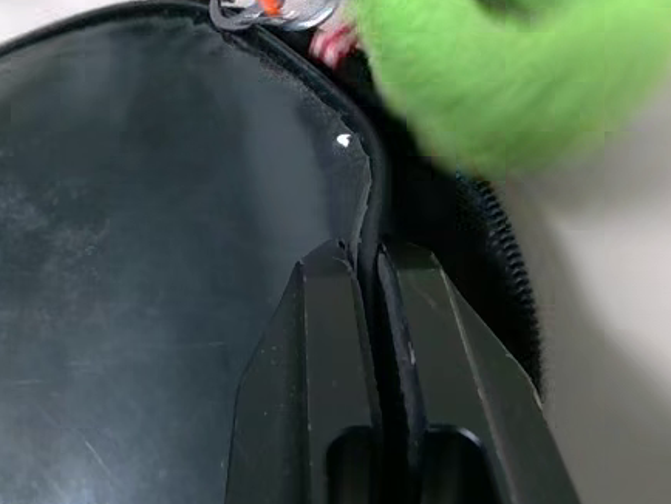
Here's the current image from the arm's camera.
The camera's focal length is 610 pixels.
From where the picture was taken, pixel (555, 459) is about six centimetres away.
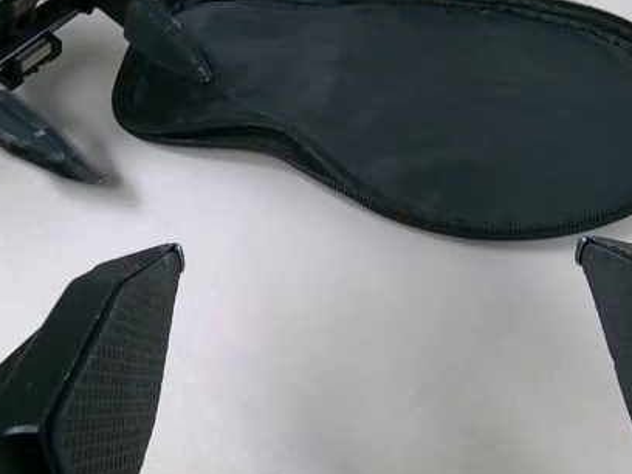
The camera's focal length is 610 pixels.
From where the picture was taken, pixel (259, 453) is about nineteen centimetres away.
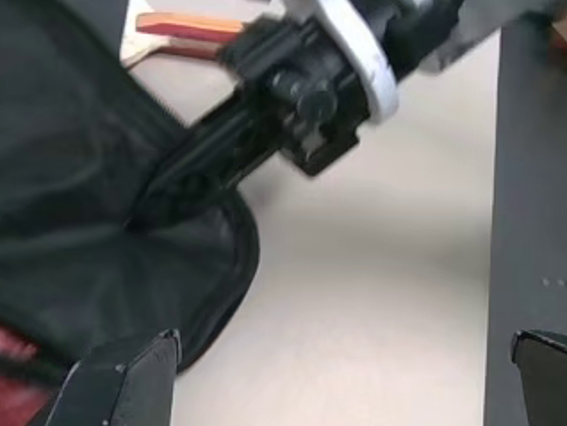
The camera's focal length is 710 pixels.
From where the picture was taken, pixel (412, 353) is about twenty-eight centimetres away.
